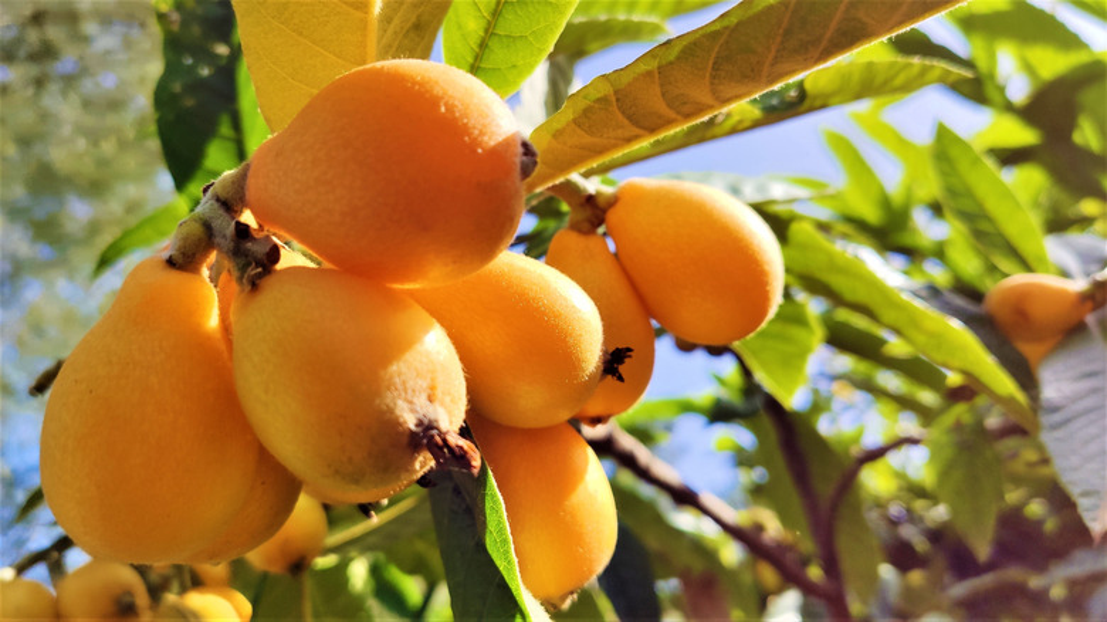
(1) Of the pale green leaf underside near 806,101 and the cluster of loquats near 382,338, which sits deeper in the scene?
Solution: That would be the pale green leaf underside.
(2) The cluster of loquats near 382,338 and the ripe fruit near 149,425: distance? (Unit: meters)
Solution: About 0.038 m apart.
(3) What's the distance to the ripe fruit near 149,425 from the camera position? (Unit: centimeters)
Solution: 17.6 cm from the camera.
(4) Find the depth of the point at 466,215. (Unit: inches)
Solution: I'd say 6.9 in.
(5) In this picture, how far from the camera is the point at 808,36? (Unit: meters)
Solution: Approximately 0.210 m.
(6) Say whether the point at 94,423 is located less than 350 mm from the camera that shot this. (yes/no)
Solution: yes
